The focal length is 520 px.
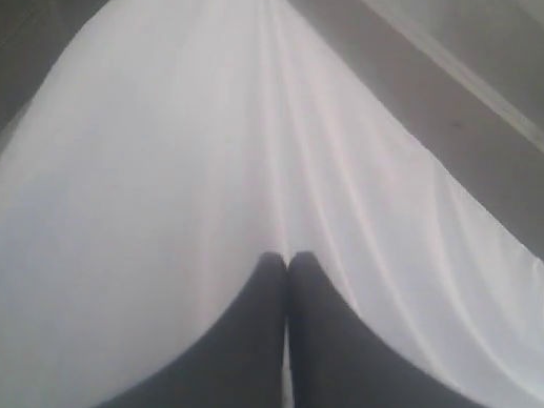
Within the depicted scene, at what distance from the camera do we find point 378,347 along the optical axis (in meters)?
0.075

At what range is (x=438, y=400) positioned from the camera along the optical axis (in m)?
0.061

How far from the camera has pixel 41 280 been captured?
0.768 meters

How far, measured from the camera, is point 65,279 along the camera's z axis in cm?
76.8

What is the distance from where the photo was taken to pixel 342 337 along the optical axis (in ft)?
0.259

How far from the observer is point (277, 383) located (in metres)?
0.065

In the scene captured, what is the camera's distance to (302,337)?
79 millimetres
